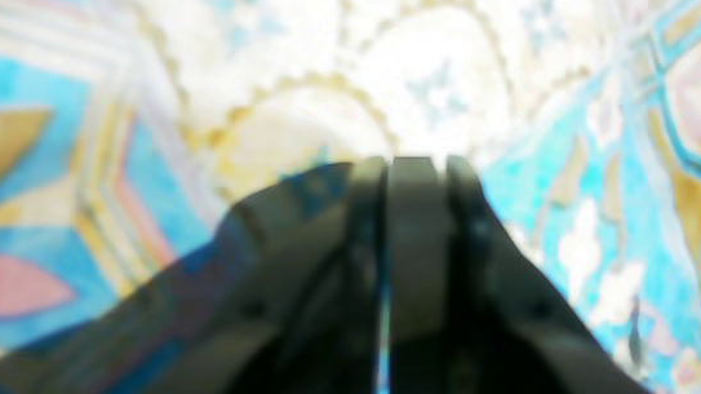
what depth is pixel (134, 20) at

100 mm

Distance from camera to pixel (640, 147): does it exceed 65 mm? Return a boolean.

true

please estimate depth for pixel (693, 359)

165 mm

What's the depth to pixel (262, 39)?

108 mm

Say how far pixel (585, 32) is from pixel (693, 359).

86 mm

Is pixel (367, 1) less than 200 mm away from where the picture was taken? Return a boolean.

true

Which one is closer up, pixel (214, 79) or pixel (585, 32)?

pixel (214, 79)

